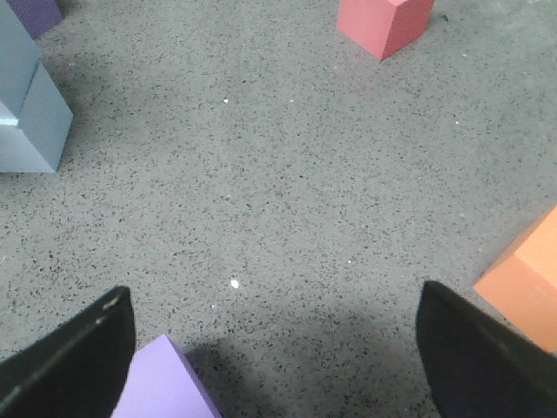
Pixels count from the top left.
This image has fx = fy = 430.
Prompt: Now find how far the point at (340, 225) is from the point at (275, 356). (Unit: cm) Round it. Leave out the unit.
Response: 11

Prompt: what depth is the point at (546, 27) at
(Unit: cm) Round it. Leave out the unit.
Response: 44

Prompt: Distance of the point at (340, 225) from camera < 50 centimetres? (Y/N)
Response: Y.

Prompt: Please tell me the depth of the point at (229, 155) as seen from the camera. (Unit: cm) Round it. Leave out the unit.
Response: 35

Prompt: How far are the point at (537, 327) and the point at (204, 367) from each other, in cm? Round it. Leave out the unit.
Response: 21

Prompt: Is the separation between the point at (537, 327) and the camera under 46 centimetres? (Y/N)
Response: Y.

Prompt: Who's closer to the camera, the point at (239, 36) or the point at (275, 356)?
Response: point at (275, 356)

